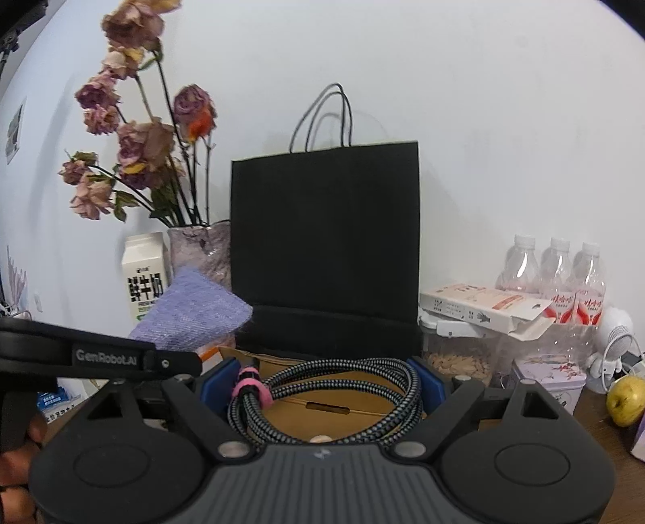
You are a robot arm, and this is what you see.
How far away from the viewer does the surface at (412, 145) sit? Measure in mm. About 273 millimetres
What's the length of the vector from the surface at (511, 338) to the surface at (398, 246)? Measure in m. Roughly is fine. About 0.21 metres
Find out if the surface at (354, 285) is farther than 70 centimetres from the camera Nope
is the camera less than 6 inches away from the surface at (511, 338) Nope
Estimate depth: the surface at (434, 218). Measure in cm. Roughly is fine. About 40 centimetres
